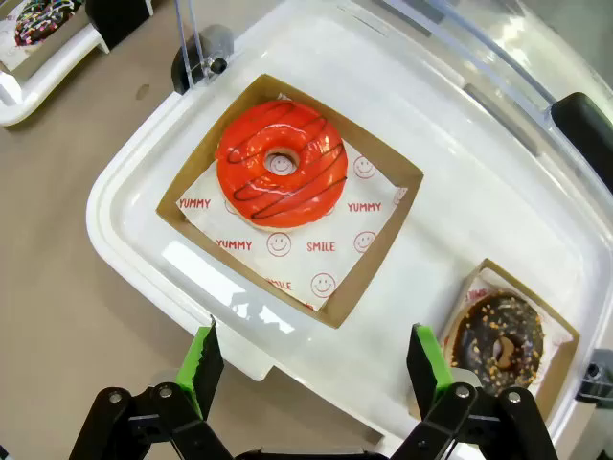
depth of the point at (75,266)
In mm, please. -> ~230 millimetres
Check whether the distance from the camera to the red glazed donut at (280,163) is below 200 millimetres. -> No
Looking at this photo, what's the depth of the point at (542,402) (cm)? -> ~24 centimetres
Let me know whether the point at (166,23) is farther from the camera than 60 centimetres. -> No
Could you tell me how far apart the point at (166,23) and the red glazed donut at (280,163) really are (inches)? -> ~8 inches
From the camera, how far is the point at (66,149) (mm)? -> ~243 millimetres
